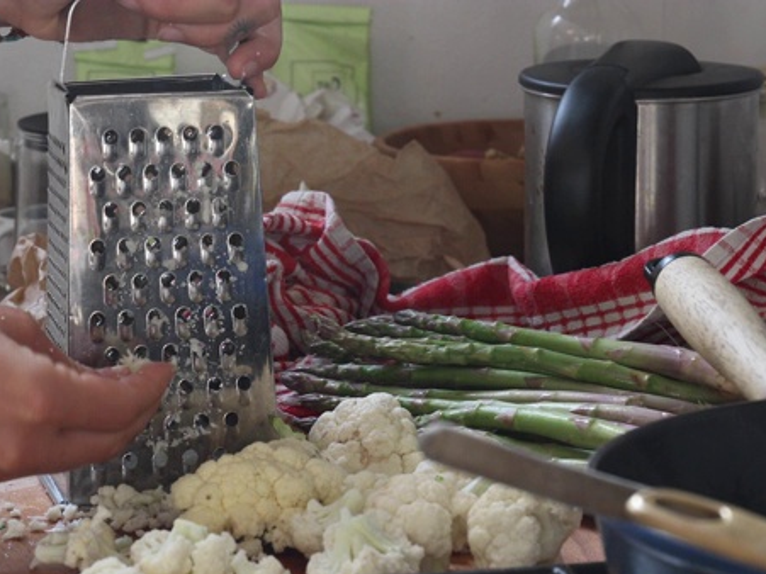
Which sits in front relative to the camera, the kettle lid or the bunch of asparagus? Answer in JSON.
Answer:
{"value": "bunch of asparagus"}
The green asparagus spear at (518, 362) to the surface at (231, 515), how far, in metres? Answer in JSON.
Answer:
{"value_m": 0.22}
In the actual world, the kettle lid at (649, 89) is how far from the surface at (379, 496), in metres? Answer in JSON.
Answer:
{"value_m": 0.46}
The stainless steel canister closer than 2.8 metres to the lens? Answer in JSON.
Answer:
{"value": true}
